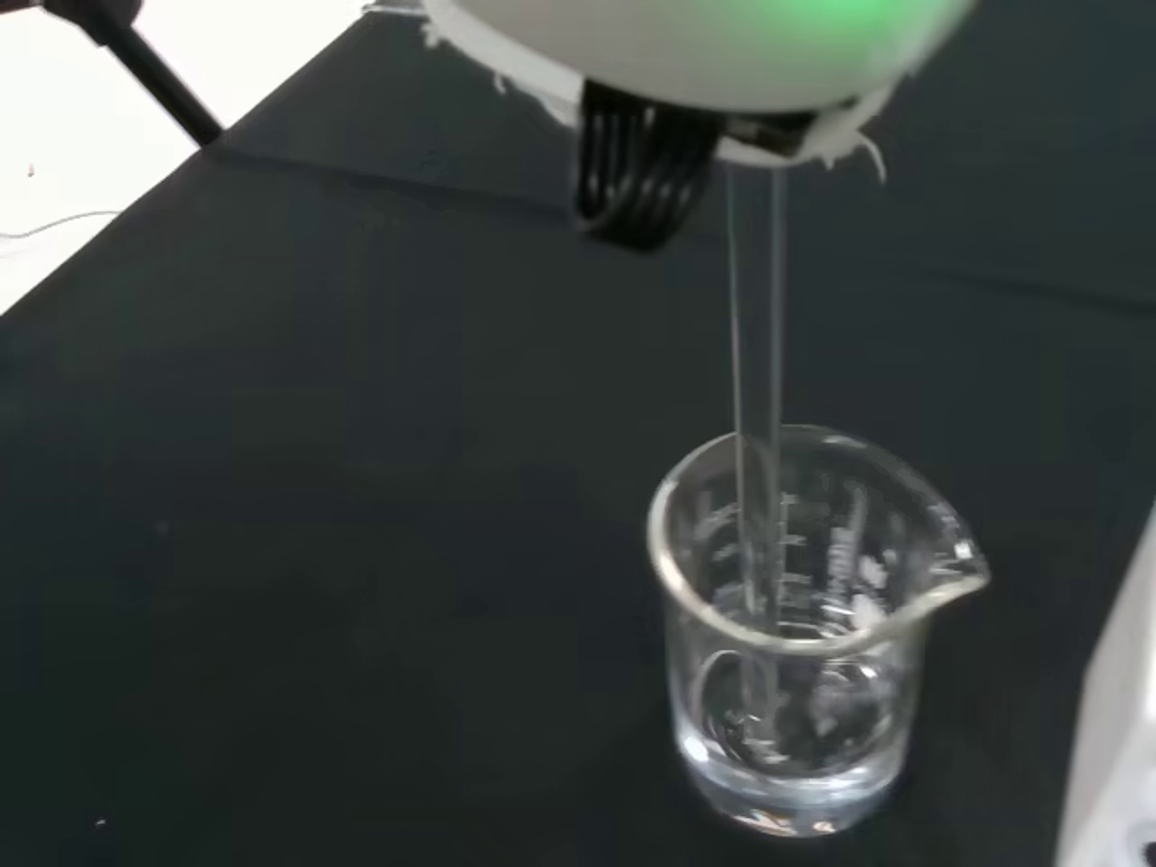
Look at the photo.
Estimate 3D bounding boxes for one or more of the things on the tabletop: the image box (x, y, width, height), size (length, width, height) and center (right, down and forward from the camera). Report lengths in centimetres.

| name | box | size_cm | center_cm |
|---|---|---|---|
| clear glass beaker | [648, 426, 340, 410] | [6.8, 6.5, 9.8] | [5.5, 5.6, 28.6] |

